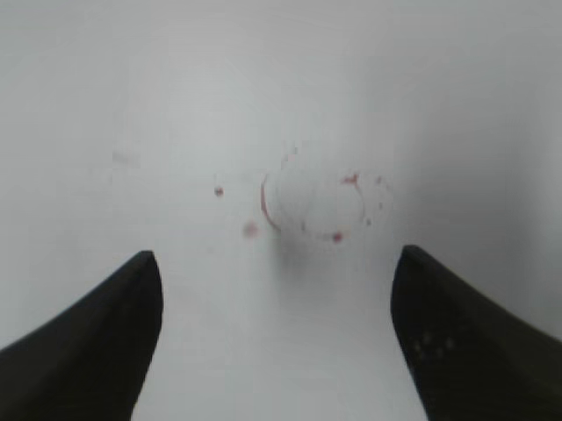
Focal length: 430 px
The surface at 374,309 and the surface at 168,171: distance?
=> 12.9 centimetres.
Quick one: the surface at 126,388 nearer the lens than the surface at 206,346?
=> Yes.
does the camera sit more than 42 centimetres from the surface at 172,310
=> No.
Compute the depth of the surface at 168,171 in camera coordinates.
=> 21.6 centimetres.
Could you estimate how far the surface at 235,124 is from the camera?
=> 20.7 centimetres.
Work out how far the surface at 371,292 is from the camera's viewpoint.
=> 22.6 centimetres.
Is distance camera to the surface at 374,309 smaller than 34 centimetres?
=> Yes.
